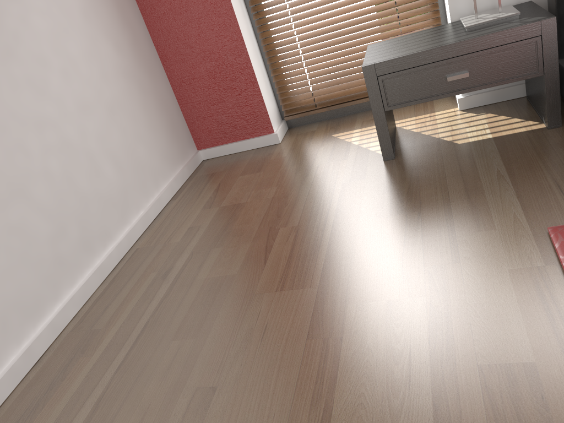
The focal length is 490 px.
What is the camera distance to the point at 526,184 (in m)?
1.64

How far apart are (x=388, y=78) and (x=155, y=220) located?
49.2 inches

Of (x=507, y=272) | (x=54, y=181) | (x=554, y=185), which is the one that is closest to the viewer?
(x=507, y=272)

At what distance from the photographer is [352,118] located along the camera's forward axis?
2.77 m

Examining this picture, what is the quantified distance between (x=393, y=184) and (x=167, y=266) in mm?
942

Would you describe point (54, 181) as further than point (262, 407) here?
Yes

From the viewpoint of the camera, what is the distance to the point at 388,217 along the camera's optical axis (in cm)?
172

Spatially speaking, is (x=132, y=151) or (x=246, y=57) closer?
(x=132, y=151)

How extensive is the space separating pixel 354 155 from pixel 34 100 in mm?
1356

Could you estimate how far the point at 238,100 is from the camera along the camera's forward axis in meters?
2.72

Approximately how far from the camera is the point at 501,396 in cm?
99

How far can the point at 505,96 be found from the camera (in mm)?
2302

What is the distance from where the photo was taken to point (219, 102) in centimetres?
275

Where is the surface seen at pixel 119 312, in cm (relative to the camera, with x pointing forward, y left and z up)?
(172, 57, -35)

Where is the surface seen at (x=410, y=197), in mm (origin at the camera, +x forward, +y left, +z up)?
(1796, -473, 52)

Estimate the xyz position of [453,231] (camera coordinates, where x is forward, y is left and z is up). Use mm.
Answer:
(1533, -537, -61)

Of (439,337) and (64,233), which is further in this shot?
(64,233)

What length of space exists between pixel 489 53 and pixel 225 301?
1.33 m

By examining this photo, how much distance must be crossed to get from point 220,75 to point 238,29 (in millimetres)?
270

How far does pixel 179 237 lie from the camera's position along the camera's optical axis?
6.90ft

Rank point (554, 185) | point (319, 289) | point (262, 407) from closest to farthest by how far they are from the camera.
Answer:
point (262, 407) → point (319, 289) → point (554, 185)

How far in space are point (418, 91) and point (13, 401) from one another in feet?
5.86

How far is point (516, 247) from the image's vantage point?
1.37 meters
